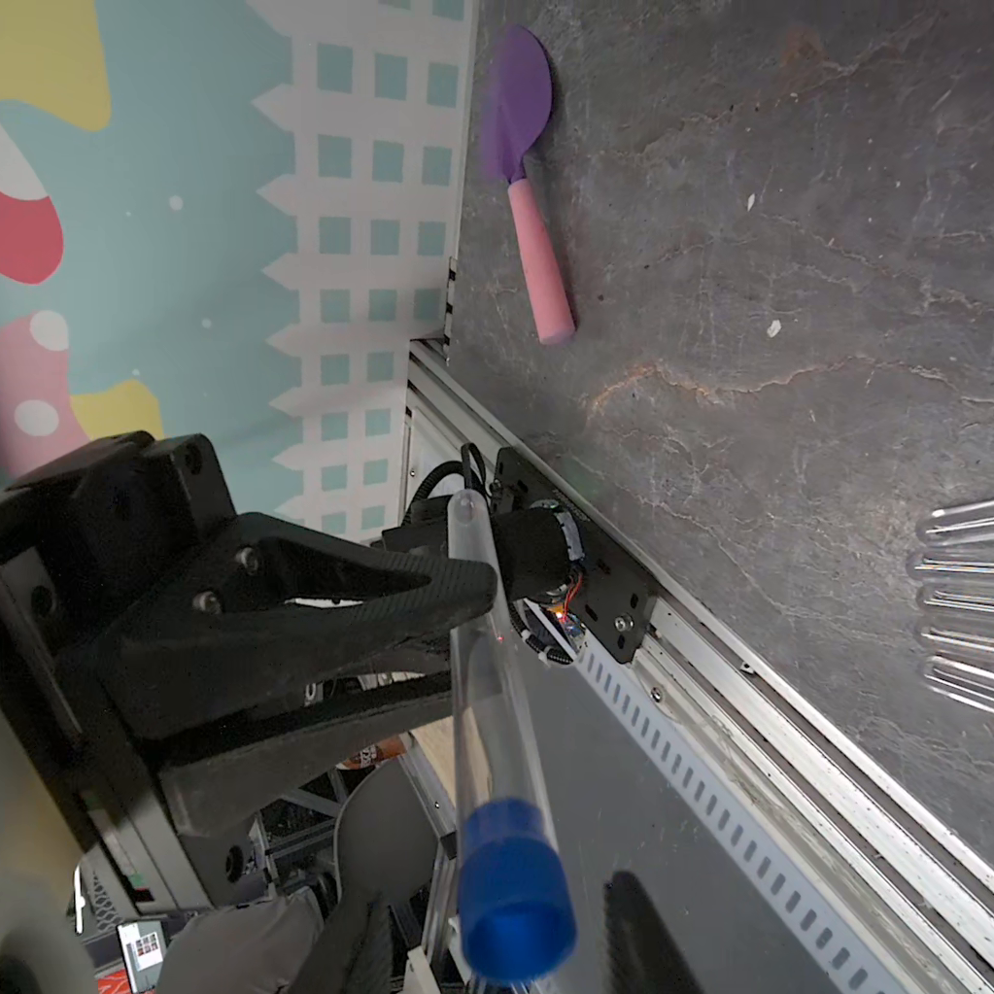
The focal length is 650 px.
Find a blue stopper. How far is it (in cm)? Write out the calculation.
Location: (512, 884)
Edge pixels: (458, 896), (567, 885)
Apparent size = √((567 - 458)² + (896 - 885)²) = 110 px
Real size ≈ 1.4 cm
Depth = focal length × real size / apparent size = 650 × 1.4 / 110 = 8.3 cm
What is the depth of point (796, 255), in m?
0.31
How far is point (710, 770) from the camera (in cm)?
41.6
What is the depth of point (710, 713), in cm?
41.1
